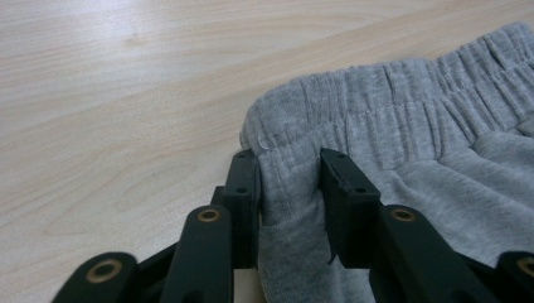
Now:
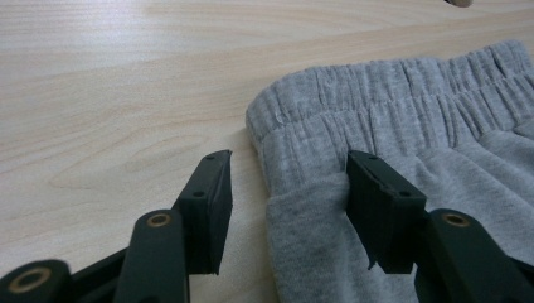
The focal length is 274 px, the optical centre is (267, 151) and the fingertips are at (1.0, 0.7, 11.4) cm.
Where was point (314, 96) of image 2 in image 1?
[302, 116]
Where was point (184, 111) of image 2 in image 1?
[170, 142]
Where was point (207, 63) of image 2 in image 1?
[190, 89]
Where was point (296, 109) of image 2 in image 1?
[283, 132]
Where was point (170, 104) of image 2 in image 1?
[155, 137]
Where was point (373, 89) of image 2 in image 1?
[350, 99]
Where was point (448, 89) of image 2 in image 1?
[438, 91]
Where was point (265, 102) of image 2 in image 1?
[250, 124]
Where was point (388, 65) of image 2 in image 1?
[369, 71]
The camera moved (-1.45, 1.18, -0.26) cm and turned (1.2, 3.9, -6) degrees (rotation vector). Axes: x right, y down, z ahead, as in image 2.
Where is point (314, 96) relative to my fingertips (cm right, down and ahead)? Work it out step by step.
Match in image 1: (302, 116)
Lens distortion: small
With the camera's turn undone = (302, 116) rotated by (-1.2, -3.9, 6) degrees = (286, 125)
Parallax in y = 125 − 96 = 29 px
Pixels from centre = 125 − 151 = -26 px
Depth = (focal length × move down − pixels from centre × move ahead) / parallax = (274 × 1.18 − (-26) × (-0.26)) / 29 = (323.32 − 6.76) / 29 = 316.56 / 29 = 10.9 cm
Right of the camera = (x − centre x) × depth / focal length = (314 − 267) × 10.9 / 274 = 1.9 cm
Down from the camera = (y − centre y) × depth / focal length = (96 − 151) × 10.9 / 274 = -2.2 cm
From the fingertips = (right, down, depth) − fingertips = (1.9, -2.2, 10.9) − (1.0, 0.7, 11.4) = (0.9, -2.9, -0.5) cm
If I closed now, would that point be between the fingertips? no
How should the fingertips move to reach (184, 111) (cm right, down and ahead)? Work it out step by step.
Match in image 1: (170, 142)
Lens distortion: small
With the camera's turn undone = (170, 142) rotated by (-1.2, -3.9, 6) degrees = (150, 136)
Parallax in x = 150 − 184 = -34 px
Pixels from centre = 150 − 267 = -117 px
Depth = (focal length × move right − pixels from centre × move ahead) / parallax = (274 × (-1.45) − (-117) × (-0.26)) / (-34) = (-397.3 − 30.42) / (-34) = -427.72 / (-34) = 12.6 cm
Right of the camera = (x − centre x) × depth / focal length = (184 − 267) × 12.6 / 274 = -3.8 cm
Down from the camera = (y − centre y) × depth / focal length = (111 − 151) × 12.6 / 274 = -1.8 cm
From the fingertips = (right, down, depth) − fingertips = (-3.8, -1.8, 12.6) − (1.0, 0.7, 11.4) = (-4.8, -2.5, 1.2) cm
If I closed now, would that point be between the fingertips? no
